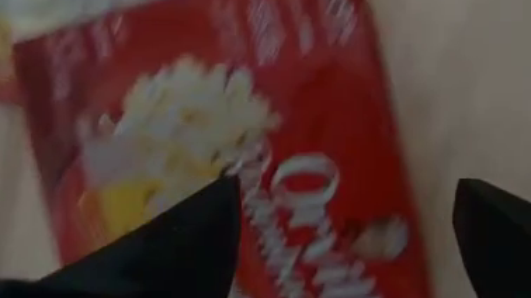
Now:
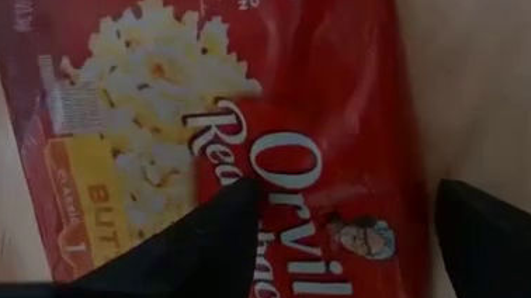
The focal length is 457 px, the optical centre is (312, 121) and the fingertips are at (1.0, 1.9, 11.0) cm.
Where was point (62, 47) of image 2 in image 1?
[98, 107]
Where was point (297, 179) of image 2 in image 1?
[317, 195]
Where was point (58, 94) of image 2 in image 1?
[95, 148]
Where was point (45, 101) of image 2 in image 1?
[80, 157]
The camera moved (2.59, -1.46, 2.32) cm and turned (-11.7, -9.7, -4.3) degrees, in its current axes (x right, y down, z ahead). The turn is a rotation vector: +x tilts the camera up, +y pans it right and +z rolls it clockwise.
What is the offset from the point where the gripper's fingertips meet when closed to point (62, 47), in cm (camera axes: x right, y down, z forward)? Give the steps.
In image 1: (98, 107)
Lens distortion: small
With the camera's turn undone = (98, 107) rotated by (11.7, 9.7, 4.3) degrees = (187, 2)
Disparity in x = 187 − 62 = 125 px
Pixels from centre = 187 − 312 = -125 px
Depth = (focal length × move right − pixels from centre × move ahead) / disparity = (457 × 2.59 − (-125) × 2.32) / 125 = (1183.63 − (-290)) / 125 = 1473.63 / 125 = 11.8 cm
Right of the camera = (x − centre x) × depth / focal length = (62 − 312) × 11.8 / 457 = -6.5 cm
Down from the camera = (y − centre y) × depth / focal length = (47 − 121) × 11.8 / 457 = -1.9 cm
From the fingertips = (right, down, depth) − fingertips = (-6.5, -1.9, 11.8) − (1.0, 1.9, 11.0) = (-7.5, -3.8, 0.8) cm
Between the fingers? no
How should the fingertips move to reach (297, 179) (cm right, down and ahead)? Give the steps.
In image 1: (317, 195)
Lens distortion: small
With the camera's turn undone = (317, 195) rotated by (11.7, 9.7, 4.3) degrees = (393, 104)
Disparity in x = 393 − 297 = 96 px
Pixels from centre = 393 − 312 = 81 px
Depth = (focal length × move right − pixels from centre × move ahead) / disparity = (457 × 2.59 − 81 × 2.32) / 96 = (1183.63 − 187.92) / 96 = 995.71 / 96 = 10.4 cm
Right of the camera = (x − centre x) × depth / focal length = (297 − 312) × 10.4 / 457 = -0.3 cm
Down from the camera = (y − centre y) × depth / focal length = (179 − 121) × 10.4 / 457 = 1.3 cm
From the fingertips = (right, down, depth) − fingertips = (-0.3, 1.3, 10.4) − (1.0, 1.9, 11.0) = (-1.3, -0.6, -0.6) cm
Between the fingers? yes
